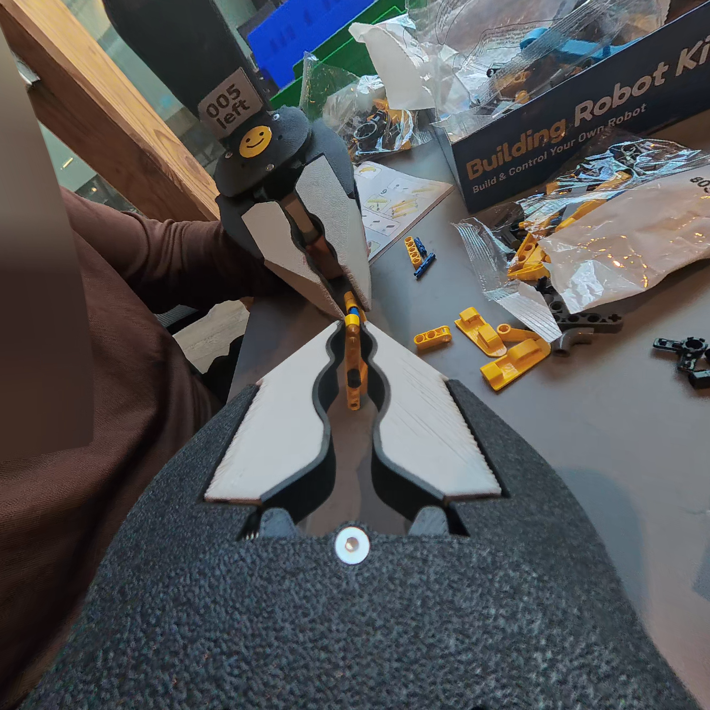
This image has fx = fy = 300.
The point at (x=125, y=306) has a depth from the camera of 12 inches.
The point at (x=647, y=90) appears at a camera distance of 7 inches.
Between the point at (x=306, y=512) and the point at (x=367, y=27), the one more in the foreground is the point at (x=306, y=512).
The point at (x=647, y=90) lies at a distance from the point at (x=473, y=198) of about 4 inches.
